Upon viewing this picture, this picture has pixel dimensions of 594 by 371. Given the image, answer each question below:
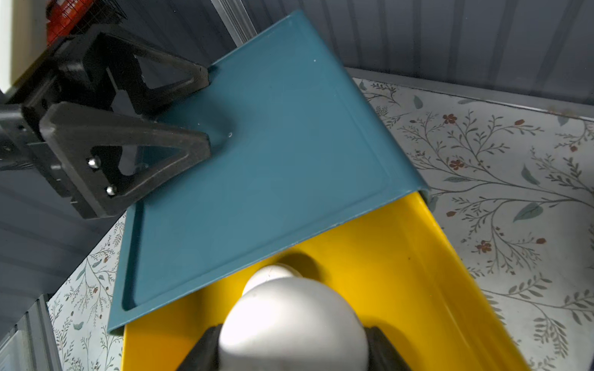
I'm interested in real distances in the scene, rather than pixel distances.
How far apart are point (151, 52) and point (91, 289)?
0.504m

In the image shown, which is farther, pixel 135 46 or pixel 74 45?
pixel 135 46

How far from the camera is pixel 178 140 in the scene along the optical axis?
15.5 centimetres

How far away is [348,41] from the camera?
20.00 inches

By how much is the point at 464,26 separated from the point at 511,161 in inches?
7.22

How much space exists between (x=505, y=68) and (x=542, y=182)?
164 mm

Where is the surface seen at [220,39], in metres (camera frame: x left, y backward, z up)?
(0.193, -0.657, 0.341)

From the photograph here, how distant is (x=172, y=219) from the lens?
0.168 meters

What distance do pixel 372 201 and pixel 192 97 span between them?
0.190m

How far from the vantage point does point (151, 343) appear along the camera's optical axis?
16.1 cm

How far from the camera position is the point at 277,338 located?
7.3 cm

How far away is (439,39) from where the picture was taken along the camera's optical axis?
39.2 cm

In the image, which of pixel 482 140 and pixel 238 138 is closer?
pixel 238 138

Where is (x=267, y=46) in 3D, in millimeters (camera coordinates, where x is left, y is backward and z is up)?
(24, -215, 106)

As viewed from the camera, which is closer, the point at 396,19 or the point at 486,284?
the point at 486,284

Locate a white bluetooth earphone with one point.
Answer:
[291, 350]

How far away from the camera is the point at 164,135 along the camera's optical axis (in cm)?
15.0

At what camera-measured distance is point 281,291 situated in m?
0.078
